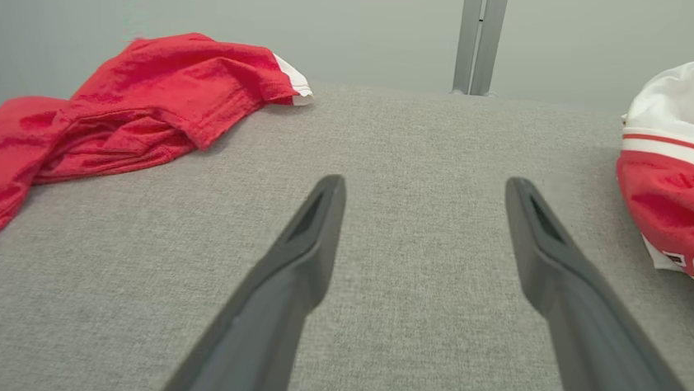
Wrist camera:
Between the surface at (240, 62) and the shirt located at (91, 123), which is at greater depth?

the surface at (240, 62)

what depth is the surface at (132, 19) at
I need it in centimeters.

78.0 centimeters

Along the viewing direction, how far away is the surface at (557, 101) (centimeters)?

75.2 centimeters

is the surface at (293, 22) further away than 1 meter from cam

no

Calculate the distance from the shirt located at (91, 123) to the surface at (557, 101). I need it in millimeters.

761 millimeters

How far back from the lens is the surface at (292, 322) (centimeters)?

7.8 centimeters

